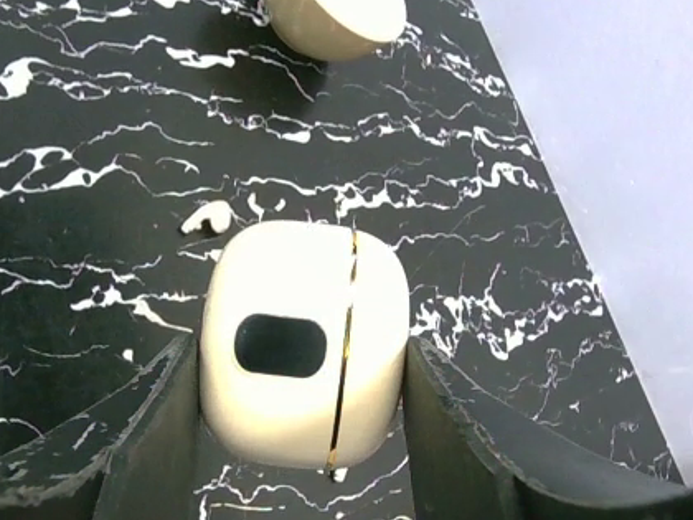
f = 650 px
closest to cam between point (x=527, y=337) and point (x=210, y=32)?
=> Point (x=210, y=32) sits closer.
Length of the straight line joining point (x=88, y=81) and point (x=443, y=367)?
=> ~0.313 m
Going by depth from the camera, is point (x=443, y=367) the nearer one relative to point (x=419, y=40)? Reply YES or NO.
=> YES
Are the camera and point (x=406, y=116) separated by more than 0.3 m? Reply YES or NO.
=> YES
